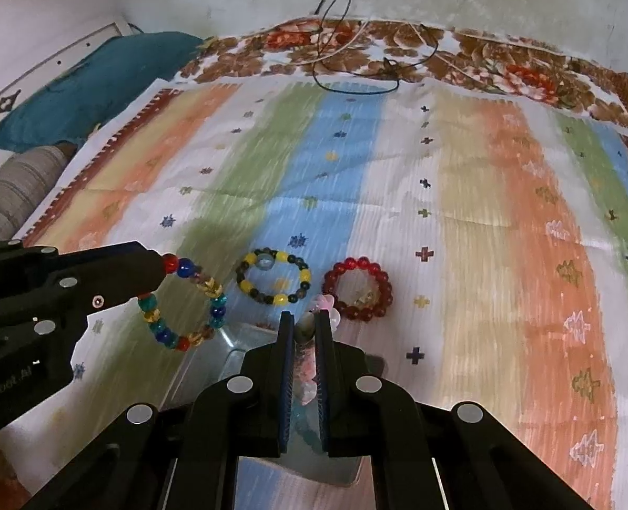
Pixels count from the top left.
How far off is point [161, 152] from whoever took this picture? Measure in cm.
about 52.7 centimetres
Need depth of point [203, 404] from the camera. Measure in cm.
about 7.0 centimetres
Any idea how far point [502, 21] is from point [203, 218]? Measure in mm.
about 934 millimetres
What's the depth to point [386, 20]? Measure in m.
about 0.723 metres
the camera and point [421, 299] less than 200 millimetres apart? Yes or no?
no
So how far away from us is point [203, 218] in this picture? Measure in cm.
about 40.0 centimetres
